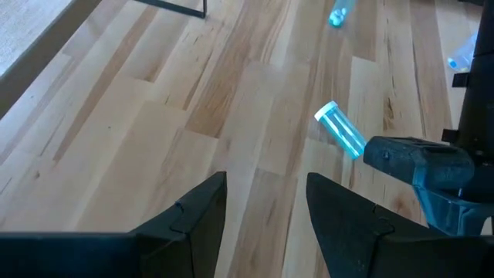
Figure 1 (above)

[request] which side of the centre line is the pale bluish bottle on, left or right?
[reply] right
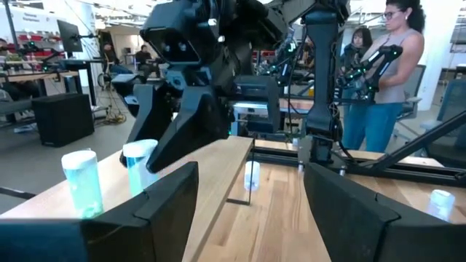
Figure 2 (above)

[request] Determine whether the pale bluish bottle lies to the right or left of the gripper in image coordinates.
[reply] left
